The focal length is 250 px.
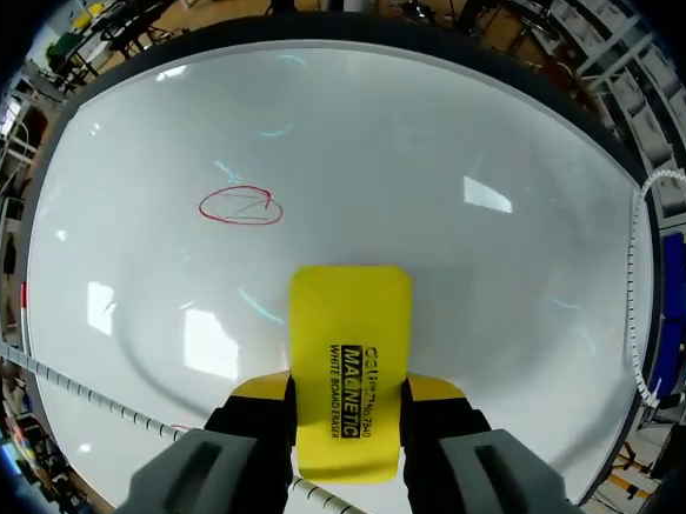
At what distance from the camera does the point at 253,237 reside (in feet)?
0.410

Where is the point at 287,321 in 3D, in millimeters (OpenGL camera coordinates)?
(-28, -32, -120)

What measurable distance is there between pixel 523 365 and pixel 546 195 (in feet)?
0.392

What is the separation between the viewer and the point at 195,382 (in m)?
0.114

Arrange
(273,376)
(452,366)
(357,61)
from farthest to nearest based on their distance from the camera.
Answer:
(357,61) > (452,366) > (273,376)

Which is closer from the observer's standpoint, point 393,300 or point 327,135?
point 393,300

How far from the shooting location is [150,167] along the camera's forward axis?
0.131 m

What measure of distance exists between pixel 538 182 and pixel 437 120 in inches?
3.39

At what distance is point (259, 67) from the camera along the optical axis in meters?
0.140

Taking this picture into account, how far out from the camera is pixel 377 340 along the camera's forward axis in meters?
0.087

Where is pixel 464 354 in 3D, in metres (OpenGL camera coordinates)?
(0.067, -0.054, -0.118)

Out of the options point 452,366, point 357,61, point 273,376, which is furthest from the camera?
point 357,61

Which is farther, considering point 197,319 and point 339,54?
point 339,54

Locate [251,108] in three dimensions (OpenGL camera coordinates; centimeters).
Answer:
(-6.1, 9.9, -13.5)

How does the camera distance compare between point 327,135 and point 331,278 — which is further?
point 327,135

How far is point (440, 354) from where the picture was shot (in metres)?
0.118

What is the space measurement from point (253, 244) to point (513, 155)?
178 mm

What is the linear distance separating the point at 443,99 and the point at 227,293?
0.184m

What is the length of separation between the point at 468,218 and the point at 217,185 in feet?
0.481

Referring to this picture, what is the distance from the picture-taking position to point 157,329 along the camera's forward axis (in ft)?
0.385

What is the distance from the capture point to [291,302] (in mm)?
89

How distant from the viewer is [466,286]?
4.83 inches
